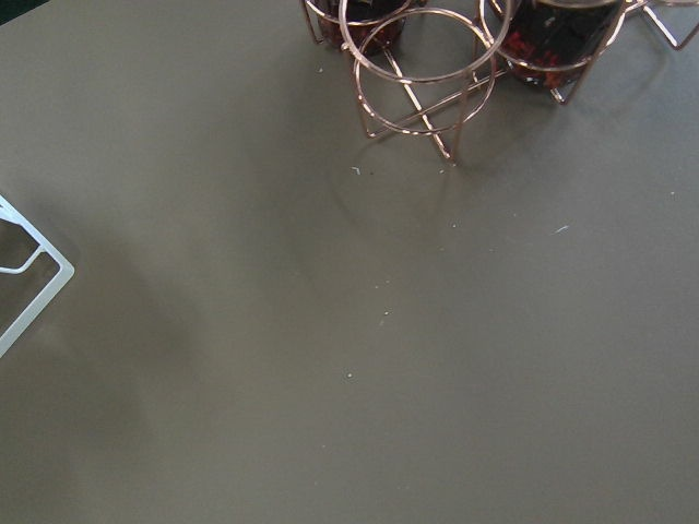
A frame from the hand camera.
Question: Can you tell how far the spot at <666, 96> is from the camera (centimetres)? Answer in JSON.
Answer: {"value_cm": 35}

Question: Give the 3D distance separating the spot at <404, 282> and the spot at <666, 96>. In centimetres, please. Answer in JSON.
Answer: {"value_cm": 23}

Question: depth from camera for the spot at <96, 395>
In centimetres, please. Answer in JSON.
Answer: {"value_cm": 37}

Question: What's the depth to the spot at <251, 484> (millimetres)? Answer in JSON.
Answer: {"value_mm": 341}

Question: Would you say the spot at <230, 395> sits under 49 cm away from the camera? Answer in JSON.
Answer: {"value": true}

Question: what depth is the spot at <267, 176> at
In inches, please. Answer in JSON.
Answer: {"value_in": 15}

